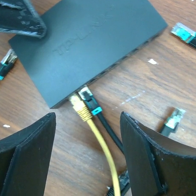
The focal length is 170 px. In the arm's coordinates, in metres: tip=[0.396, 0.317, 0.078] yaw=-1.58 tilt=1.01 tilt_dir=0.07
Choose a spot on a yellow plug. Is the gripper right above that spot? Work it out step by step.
Yellow plug: at (76, 104)
Spot straight below the gripper: (92, 116)
Error right in the picture: about -0.018 m
Error up in the picture: about 0.015 m
Picture right, in the arm's axes = (cos(yaw), sin(yaw)) = (cos(-1.58), sin(-1.58)) = (-0.009, -1.000)
Picture up, in the arm's axes = (-sin(yaw), cos(yaw)) = (1.000, -0.009)
Move = error right * picture right + error up * picture up = -0.018 * (-0.009, -1.000) + 0.015 * (1.000, -0.009) = (0.015, 0.018) m
Goal = tip + move = (0.396, 0.317) + (0.015, 0.018) = (0.411, 0.335) m
Length of the move = sqrt(0.015^2 + 0.018^2) = 0.023 m
Lined up (within 0.02 m)? 0.023 >= 0.02, so no
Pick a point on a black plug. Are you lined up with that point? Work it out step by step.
Black plug: at (87, 95)
Spot straight below the gripper: (92, 116)
Error right in the picture: about -0.005 m
Error up in the picture: about 0.024 m
Picture right, in the arm's axes = (cos(yaw), sin(yaw)) = (cos(-1.58), sin(-1.58)) = (-0.009, -1.000)
Picture up, in the arm's axes = (-sin(yaw), cos(yaw)) = (1.000, -0.009)
Move = error right * picture right + error up * picture up = -0.005 * (-0.009, -1.000) + 0.024 * (1.000, -0.009) = (0.024, 0.005) m
Goal = tip + move = (0.396, 0.317) + (0.024, 0.005) = (0.420, 0.322) m
Length of the move = sqrt(0.024^2 + 0.005^2) = 0.025 m
Lined up (within 0.02 m)? 0.025 >= 0.02, so no
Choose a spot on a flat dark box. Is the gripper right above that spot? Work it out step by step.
Flat dark box: at (89, 38)
Spot straight below the gripper: (92, 116)
Error right in the picture: about -0.002 m
Error up in the picture: about 0.088 m
Picture right, in the arm's axes = (cos(yaw), sin(yaw)) = (cos(-1.58), sin(-1.58)) = (-0.009, -1.000)
Picture up, in the arm's axes = (-sin(yaw), cos(yaw)) = (1.000, -0.009)
Move = error right * picture right + error up * picture up = -0.002 * (-0.009, -1.000) + 0.088 * (1.000, -0.009) = (0.088, 0.001) m
Goal = tip + move = (0.396, 0.317) + (0.088, 0.001) = (0.484, 0.318) m
Length of the move = sqrt(0.088^2 + 0.001^2) = 0.088 m
Lined up (within 0.02 m)? 0.088 >= 0.02, so no
